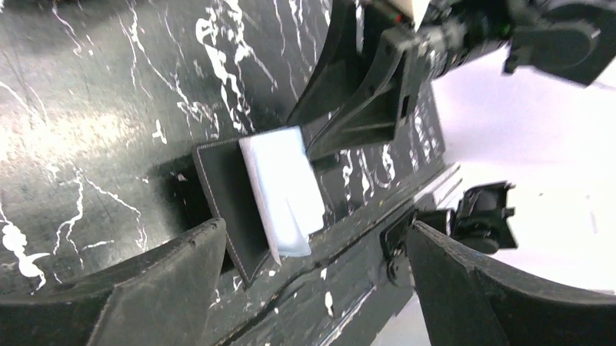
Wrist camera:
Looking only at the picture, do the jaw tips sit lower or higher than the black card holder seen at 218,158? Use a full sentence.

In the picture, the jaw tips appear lower than the black card holder seen at 218,158.

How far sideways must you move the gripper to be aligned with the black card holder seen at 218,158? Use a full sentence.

Centering the tool tip on the black card holder seen at 218,158 calls for a sideways translation of 66 mm to the left.

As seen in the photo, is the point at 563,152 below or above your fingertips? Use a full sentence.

The point at 563,152 appears above the fingertips in the photo.

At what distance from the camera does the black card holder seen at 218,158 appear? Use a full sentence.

The camera sees the black card holder seen at 218,158 at a depth of 224 mm.

